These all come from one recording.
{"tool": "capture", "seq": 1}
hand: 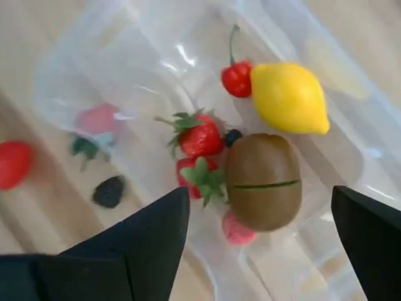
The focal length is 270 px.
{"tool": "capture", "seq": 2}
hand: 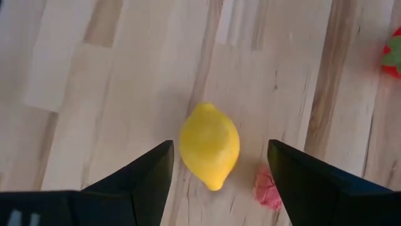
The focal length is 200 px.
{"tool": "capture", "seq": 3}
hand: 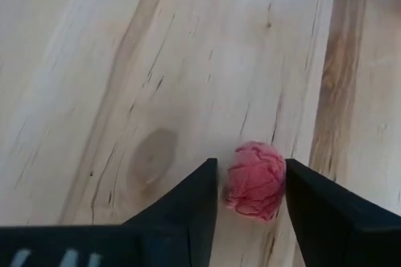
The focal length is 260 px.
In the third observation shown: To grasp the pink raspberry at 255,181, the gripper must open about 2.0 centimetres.
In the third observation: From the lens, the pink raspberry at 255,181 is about 8.8 centimetres away.
